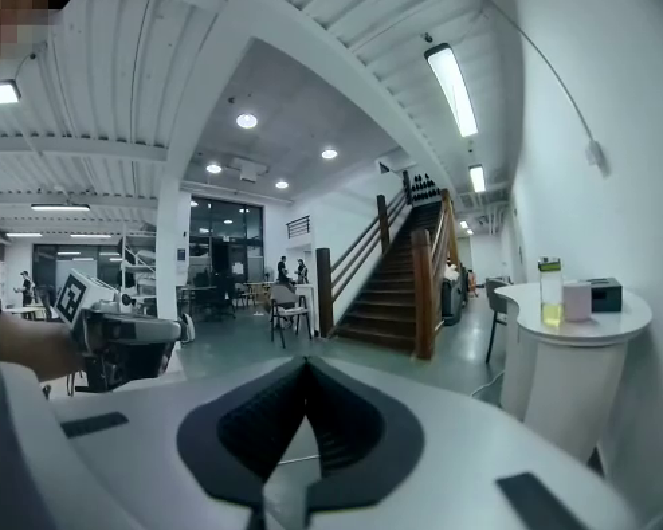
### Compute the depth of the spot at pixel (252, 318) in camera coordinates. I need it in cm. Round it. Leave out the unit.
425

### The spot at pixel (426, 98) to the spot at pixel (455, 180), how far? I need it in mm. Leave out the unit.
2466

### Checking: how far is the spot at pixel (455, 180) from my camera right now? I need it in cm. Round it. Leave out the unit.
361

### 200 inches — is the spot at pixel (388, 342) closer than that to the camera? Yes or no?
yes

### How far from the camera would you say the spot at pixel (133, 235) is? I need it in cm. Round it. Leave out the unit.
202

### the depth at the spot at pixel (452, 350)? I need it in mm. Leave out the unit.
2037

